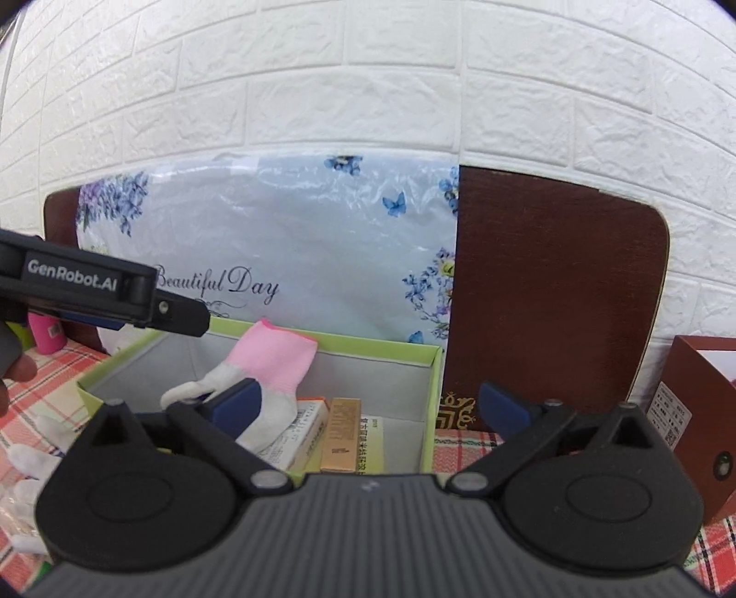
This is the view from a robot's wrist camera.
**How far does the camera sit from pixel (143, 46)? A rough figure will do.**
Roughly 27 centimetres

**Is the camera more than 40 centimetres away from the gold carton seen at (341, 435)?**
No

**Please report the distance between the lens and pixel (130, 393). A rough figure will do.**
Roughly 26 centimetres

**Is the glove seen at (272, 364) or pixel (188, 358) the nearer one?**
The glove seen at (272, 364)

**How far off is the brown board seen at (552, 295) from whoever took this picture? A rough figure will do.**
Roughly 26 centimetres

